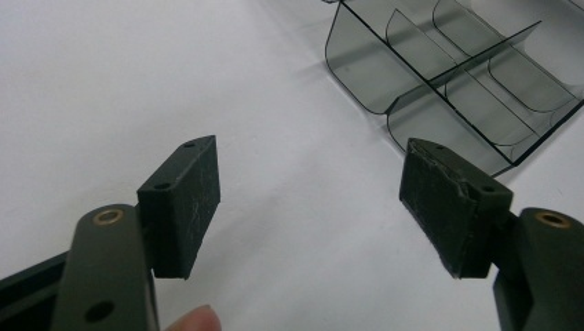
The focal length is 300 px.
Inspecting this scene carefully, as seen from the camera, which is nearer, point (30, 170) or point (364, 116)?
point (30, 170)

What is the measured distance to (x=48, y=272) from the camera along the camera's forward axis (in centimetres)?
6.3

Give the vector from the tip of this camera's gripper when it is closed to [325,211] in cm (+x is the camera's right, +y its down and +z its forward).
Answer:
(1.2, 2.8, 4.3)

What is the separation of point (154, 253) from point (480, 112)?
0.218 meters

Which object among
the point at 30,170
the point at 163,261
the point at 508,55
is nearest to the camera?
the point at 163,261

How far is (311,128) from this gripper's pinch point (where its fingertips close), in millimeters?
69

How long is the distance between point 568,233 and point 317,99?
0.461 feet

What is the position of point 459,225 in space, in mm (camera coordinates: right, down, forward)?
(44, 16, 78)

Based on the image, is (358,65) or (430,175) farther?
(358,65)

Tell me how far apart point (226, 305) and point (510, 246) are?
0.102 meters

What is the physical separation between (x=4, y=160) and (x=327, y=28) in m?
0.205

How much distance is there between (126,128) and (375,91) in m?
0.137

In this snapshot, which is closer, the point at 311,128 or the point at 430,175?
the point at 430,175

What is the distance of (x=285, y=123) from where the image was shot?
17.3 cm

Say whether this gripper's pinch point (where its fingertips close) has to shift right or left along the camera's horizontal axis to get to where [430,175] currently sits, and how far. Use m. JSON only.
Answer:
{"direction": "right", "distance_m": 0.037}

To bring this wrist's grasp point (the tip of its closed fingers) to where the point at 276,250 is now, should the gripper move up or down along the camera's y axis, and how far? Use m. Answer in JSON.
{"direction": "down", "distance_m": 0.043}

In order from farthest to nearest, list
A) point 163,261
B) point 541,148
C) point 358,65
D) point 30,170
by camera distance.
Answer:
point 541,148
point 358,65
point 30,170
point 163,261

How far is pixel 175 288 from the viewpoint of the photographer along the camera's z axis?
0.122 metres

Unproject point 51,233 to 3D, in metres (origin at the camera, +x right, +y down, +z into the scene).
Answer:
(-0.100, 0.028, 0.123)

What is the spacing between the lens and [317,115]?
0.180 m

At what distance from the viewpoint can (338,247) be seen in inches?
5.64

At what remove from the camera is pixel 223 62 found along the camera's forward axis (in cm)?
18.6

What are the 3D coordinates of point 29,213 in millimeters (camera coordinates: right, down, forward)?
(-111, 20, 125)

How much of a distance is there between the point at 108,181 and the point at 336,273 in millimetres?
114

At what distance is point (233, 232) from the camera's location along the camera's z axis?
0.137 metres

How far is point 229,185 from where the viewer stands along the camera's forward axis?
148 mm

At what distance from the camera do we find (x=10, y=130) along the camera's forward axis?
0.462ft
